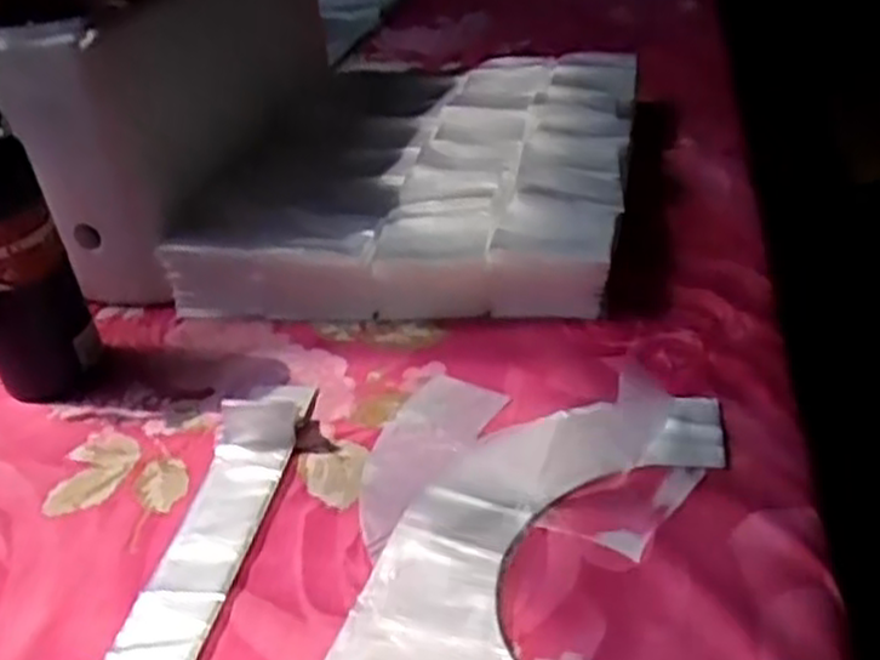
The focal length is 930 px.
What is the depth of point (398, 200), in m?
0.811
